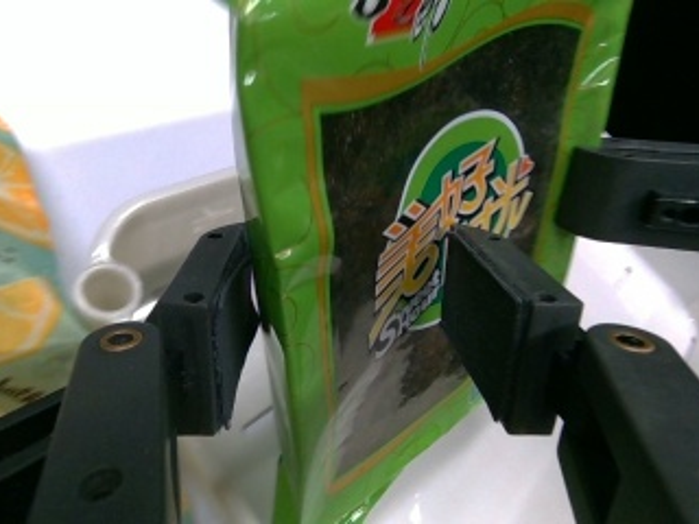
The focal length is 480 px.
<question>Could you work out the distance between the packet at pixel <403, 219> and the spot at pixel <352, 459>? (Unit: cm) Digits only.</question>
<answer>5.7</answer>
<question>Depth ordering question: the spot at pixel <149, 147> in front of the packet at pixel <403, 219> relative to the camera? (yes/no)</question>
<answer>No.</answer>
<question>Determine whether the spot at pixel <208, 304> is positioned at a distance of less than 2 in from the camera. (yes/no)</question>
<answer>No.</answer>
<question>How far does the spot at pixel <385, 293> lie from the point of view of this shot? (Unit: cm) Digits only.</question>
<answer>9.1</answer>
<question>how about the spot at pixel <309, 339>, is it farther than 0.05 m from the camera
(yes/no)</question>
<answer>Yes.</answer>
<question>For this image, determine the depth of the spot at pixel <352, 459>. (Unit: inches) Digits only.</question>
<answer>4.2</answer>
